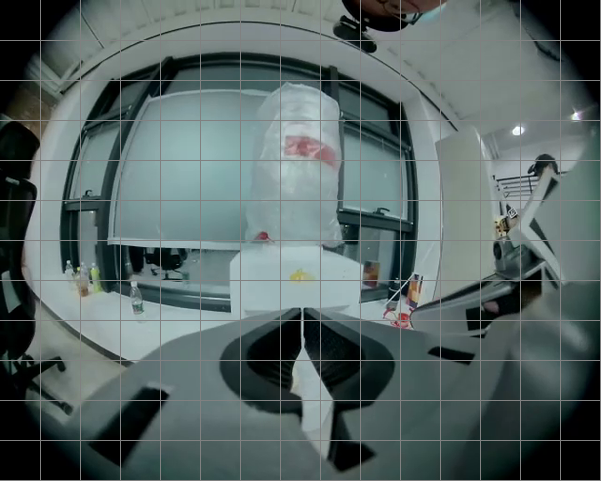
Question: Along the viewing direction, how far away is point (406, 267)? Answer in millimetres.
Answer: 1147

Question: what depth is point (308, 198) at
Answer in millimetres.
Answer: 317

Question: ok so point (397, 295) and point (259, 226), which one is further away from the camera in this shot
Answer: point (397, 295)

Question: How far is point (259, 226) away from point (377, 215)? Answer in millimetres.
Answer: 966

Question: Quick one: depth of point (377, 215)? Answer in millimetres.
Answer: 1002

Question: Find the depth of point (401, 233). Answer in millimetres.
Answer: 1200

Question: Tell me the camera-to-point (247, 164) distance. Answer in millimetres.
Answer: 813

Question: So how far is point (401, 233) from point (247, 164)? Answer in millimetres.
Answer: 1425

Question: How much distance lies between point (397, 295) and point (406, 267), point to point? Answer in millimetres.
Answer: 435

